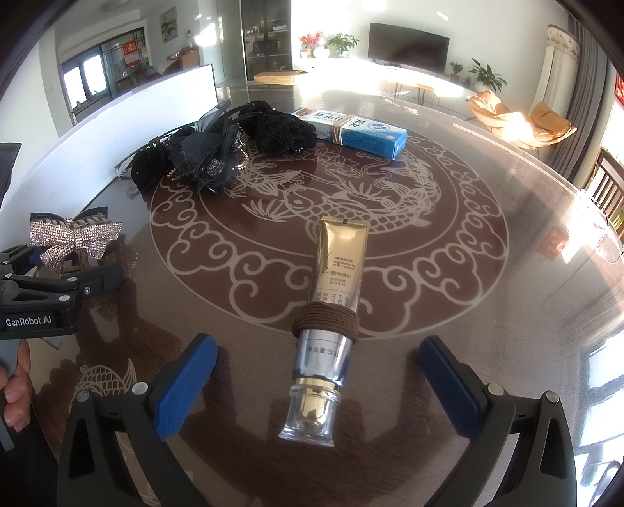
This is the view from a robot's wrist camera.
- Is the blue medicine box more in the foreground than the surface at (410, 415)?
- No
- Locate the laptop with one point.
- This image doesn't seem to have a laptop in it.
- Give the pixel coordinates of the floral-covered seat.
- I can't spot any floral-covered seat.
